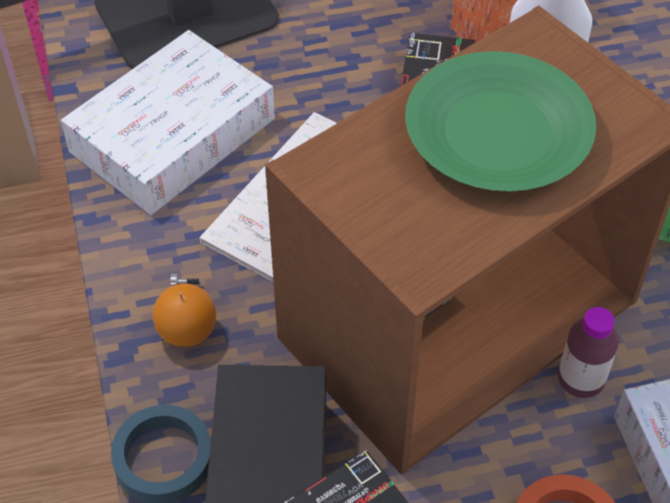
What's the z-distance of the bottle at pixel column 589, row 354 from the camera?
Roughly 1.24 metres from the viewpoint.

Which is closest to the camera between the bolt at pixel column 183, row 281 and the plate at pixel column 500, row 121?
That would be the plate.

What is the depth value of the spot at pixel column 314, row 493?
Maybe 1.04 metres.

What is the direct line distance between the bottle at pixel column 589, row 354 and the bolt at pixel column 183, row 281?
Straight line: 0.46 metres.

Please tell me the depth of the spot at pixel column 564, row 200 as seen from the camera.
1.09 metres, roughly.

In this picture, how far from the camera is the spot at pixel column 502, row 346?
Its depth is about 1.34 metres.

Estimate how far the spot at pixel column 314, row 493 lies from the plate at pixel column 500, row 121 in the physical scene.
Roughly 0.39 metres.

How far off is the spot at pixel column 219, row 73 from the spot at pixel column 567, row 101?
It's about 0.53 metres.

